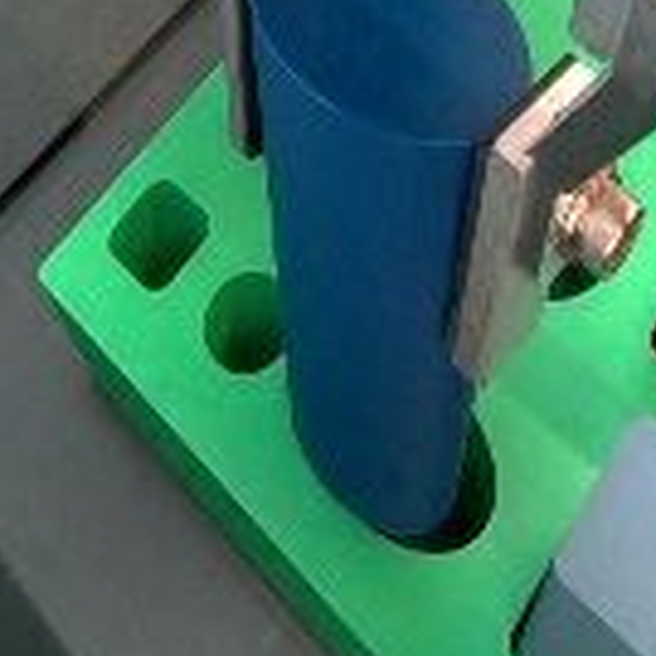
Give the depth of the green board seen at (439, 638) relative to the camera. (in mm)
It's 183mm away.
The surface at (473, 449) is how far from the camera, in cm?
Looks like 21.8cm.
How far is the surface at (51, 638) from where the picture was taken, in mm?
Roughly 238mm from the viewpoint.
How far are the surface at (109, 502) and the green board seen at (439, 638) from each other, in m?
The distance is about 0.127m.
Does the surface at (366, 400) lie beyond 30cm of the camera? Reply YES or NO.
NO.
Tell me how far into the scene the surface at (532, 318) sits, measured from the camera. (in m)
Approximately 0.134m.
